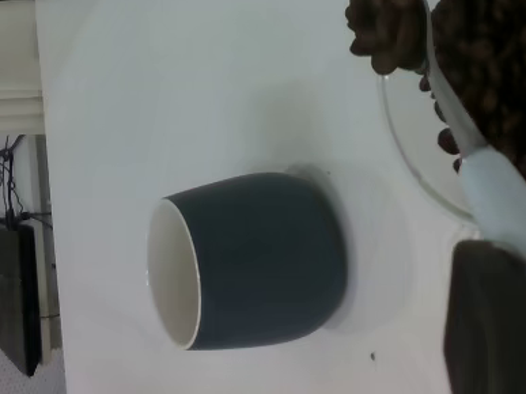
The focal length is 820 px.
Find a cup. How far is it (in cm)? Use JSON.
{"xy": [245, 250], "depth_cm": 40.6}
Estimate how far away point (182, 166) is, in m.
0.631
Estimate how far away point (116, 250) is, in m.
0.792
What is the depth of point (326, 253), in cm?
42.5
